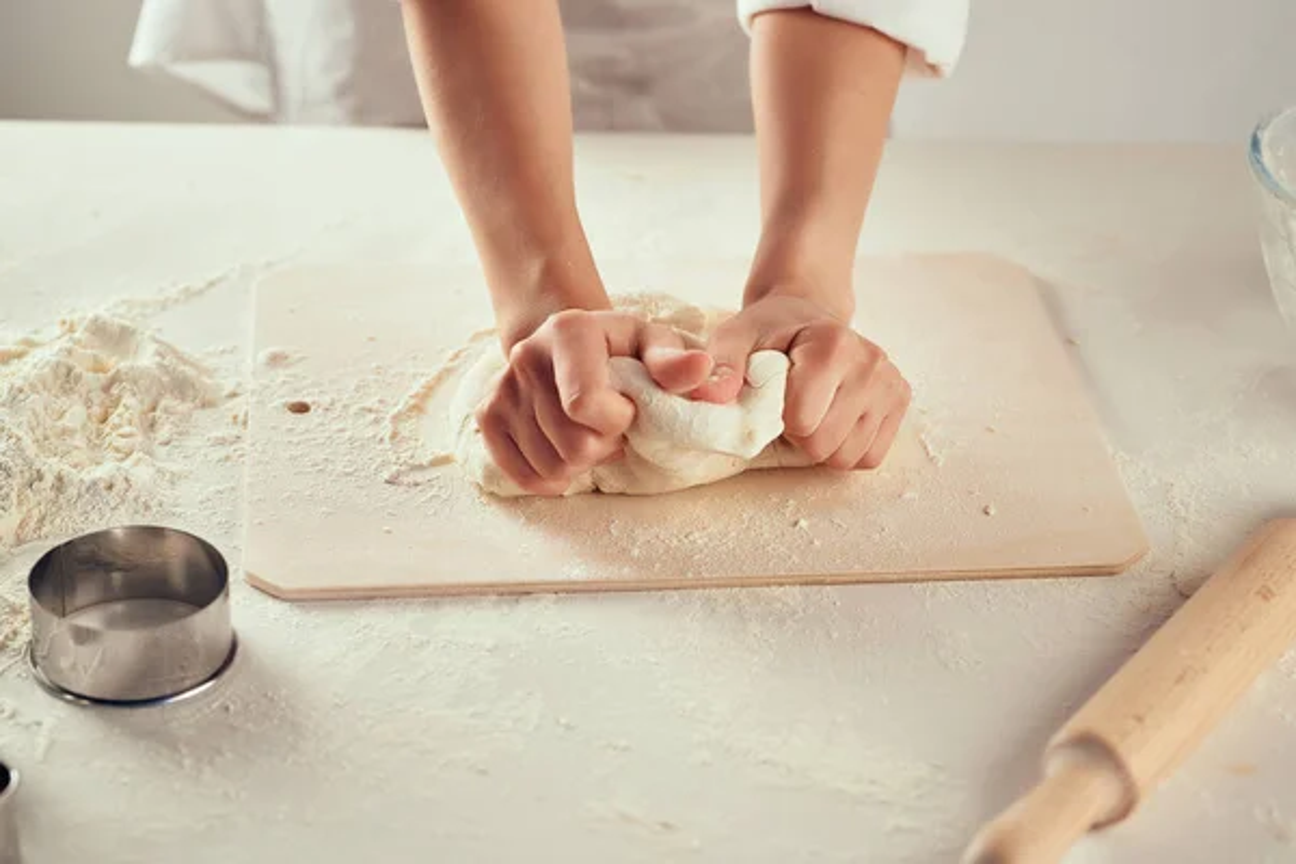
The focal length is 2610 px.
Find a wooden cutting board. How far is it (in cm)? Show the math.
Location: (750, 528)
Endpoints: (251, 450), (1107, 456)
Apparent size = √((1107 − 251)² + (456 − 450)²) = 856 px
True size ≈ 42.2 cm
Depth = focal length × true size ÷ apparent size = 2610 × 42.2 ÷ 856 = 128.7 cm
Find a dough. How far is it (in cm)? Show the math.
Location: (657, 420)
Endpoints: (454, 428), (778, 415)
Apparent size = √((778 − 454)² + (428 − 415)²) = 324 px
True size ≈ 15.5 cm
Depth = focal length × true size ÷ apparent size = 2610 × 15.5 ÷ 324 = 124.9 cm
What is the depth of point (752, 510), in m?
1.268
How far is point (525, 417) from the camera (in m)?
1.251
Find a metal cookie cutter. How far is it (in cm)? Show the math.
Location: (130, 616)
Endpoints: (33, 627), (227, 605)
Apparent size = √((227 − 33)² + (627 − 605)²) = 195 px
True size ≈ 8.6 cm
Depth = focal length × true size ÷ apparent size = 2610 × 8.6 ÷ 195 = 115.1 cm
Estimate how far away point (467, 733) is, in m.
1.130
